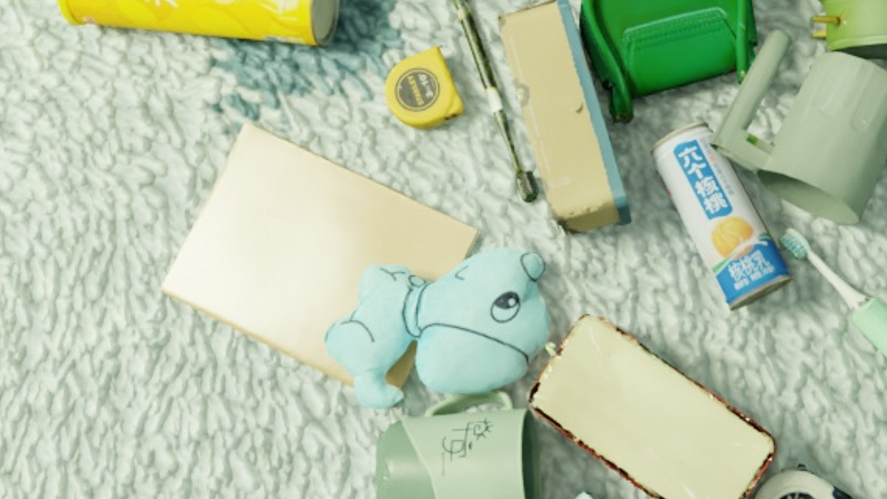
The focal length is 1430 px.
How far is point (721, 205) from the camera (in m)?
1.03
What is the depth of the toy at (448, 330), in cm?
105.4
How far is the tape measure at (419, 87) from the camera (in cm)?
111.9
